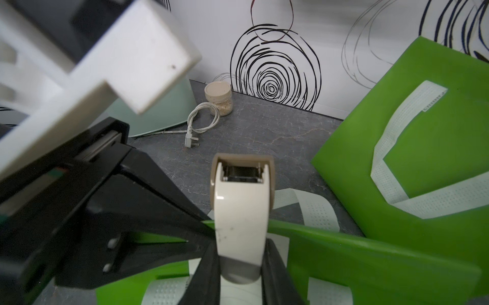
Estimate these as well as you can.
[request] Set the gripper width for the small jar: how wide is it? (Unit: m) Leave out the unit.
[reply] 0.069
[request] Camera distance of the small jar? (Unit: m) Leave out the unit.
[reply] 0.493
